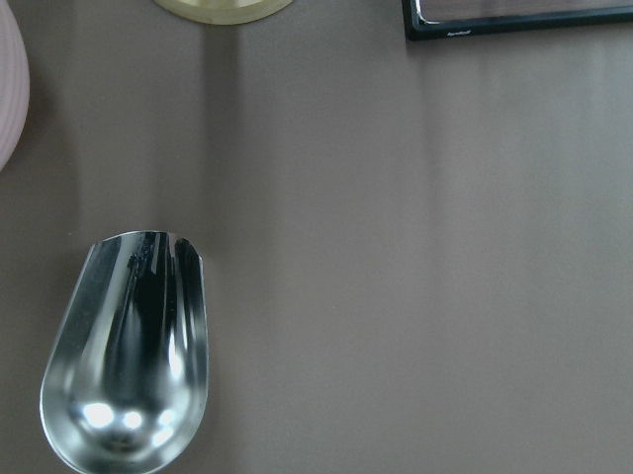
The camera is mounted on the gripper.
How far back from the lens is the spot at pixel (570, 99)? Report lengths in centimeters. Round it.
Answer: 32
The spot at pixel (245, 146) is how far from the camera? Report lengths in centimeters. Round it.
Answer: 31
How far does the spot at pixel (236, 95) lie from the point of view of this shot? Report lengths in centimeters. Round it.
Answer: 31
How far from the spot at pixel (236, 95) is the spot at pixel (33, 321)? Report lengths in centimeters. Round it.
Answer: 20
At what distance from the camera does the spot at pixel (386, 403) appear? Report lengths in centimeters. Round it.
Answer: 32
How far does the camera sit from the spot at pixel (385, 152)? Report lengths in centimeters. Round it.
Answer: 31
